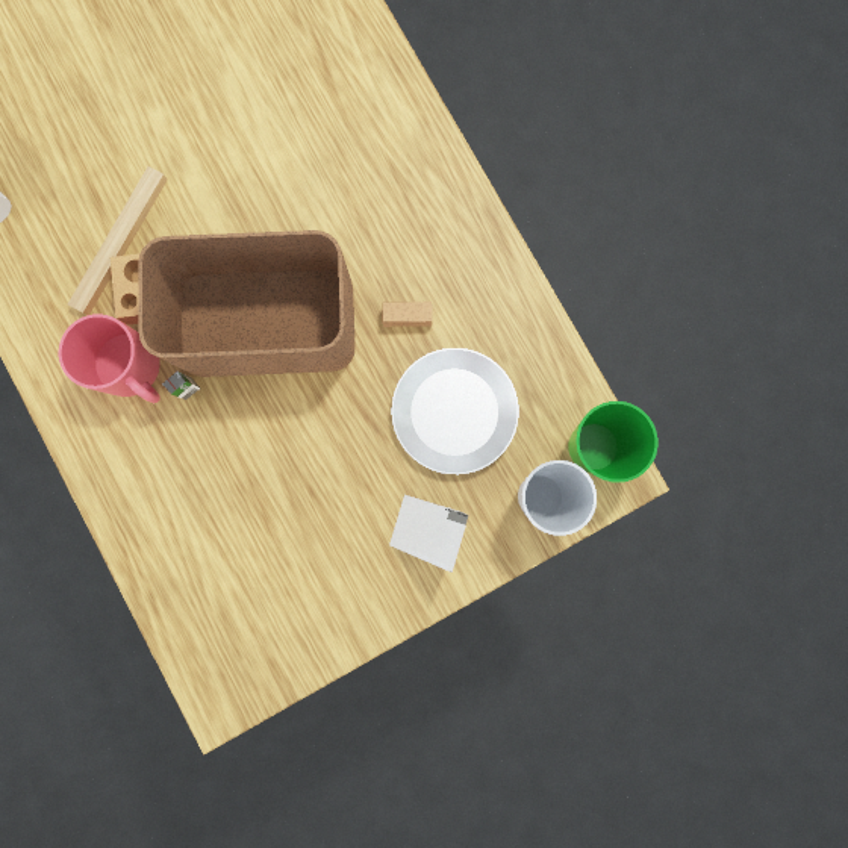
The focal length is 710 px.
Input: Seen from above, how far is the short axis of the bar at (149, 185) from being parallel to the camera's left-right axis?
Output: approx. 24°
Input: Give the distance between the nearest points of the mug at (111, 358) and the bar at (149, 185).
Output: approx. 35 mm
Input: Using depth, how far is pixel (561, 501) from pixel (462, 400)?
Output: approx. 160 mm
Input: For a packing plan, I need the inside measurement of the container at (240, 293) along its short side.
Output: approx. 116 mm
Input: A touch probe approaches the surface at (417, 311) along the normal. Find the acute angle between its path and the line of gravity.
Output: approx. 0°
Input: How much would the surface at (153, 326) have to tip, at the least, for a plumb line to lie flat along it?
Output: approx. 0°
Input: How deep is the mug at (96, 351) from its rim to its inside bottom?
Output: approx. 76 mm
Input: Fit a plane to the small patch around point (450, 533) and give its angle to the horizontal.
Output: approx. 52°
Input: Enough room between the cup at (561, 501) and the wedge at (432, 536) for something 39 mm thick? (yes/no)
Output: yes
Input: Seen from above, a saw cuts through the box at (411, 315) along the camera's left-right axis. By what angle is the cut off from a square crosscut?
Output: approx. 85°
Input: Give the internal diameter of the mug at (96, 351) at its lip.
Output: approx. 73 mm
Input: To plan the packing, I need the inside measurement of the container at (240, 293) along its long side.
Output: approx. 195 mm
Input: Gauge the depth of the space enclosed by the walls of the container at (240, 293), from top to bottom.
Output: approx. 117 mm
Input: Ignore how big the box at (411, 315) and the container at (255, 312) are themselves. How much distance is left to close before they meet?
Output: approx. 34 mm
